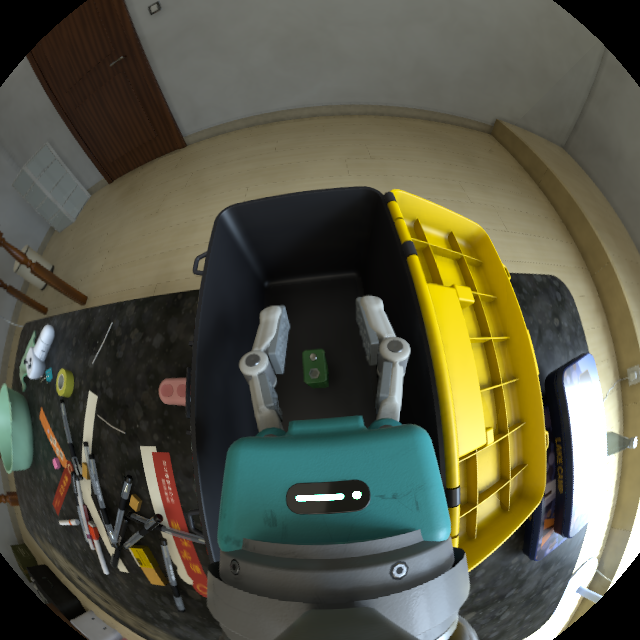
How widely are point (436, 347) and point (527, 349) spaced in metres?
0.137

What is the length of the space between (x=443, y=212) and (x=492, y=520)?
27.5cm

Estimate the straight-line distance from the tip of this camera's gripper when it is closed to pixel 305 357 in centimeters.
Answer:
7.0

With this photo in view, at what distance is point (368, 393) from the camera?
8.29 inches

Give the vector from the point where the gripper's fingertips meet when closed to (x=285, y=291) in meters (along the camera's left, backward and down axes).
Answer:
(0.039, -0.137, -0.033)

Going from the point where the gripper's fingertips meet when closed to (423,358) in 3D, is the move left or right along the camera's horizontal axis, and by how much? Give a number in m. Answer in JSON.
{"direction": "right", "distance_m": 0.054}

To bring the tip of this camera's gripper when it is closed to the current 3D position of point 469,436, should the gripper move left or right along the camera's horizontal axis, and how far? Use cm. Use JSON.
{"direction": "right", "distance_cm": 8.7}

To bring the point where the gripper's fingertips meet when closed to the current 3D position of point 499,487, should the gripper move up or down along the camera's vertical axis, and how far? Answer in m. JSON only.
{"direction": "down", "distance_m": 0.127}

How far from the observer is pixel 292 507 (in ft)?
0.136

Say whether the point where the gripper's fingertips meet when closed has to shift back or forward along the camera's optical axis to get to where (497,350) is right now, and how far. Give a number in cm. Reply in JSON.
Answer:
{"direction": "forward", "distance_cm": 5.6}

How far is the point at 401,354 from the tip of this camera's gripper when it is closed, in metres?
0.045

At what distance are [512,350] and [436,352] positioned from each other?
13.6cm

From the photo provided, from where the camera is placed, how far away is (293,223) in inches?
7.61

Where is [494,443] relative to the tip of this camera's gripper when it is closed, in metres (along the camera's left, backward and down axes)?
(-0.139, -0.017, 0.097)

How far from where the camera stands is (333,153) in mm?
1048

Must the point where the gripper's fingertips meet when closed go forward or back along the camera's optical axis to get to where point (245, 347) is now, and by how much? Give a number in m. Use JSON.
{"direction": "forward", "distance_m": 0.074}

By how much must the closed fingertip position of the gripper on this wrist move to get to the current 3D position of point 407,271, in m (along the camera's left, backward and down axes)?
(-0.051, -0.014, -0.031)

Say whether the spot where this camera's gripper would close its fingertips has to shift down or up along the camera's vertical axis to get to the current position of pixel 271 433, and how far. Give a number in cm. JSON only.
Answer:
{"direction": "down", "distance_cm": 3.4}

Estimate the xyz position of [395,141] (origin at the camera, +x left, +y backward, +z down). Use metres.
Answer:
(-0.446, -1.085, -1.055)

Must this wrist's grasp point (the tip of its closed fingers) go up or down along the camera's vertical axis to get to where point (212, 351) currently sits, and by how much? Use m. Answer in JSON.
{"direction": "down", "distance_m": 0.018}
